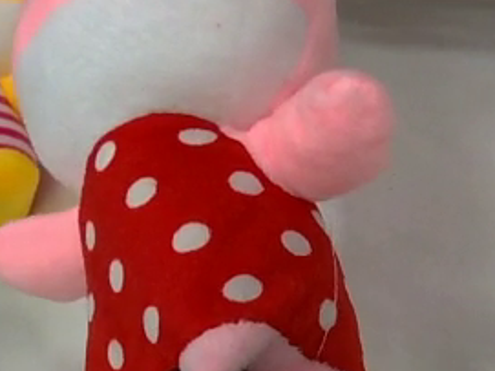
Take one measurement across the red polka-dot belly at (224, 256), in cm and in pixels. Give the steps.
Actual size ≈ 5.9 cm
Endpoints: (86, 273), (331, 244)
Size in pixels = √((331 − 86)² + (273 − 244)²) = 247 px
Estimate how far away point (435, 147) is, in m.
0.308
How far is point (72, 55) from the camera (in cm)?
17.8
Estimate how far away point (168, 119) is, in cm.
17.5
